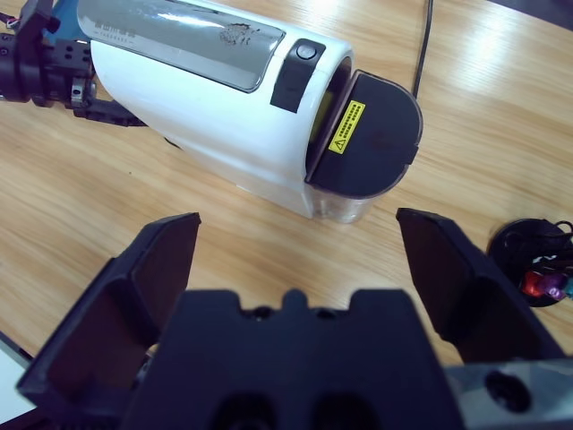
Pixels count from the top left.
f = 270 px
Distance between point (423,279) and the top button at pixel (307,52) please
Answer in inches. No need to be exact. 6 inches.
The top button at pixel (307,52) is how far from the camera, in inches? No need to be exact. 7 inches.
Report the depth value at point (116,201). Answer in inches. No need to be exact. 16 inches.
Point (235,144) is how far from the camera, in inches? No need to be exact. 8 inches.
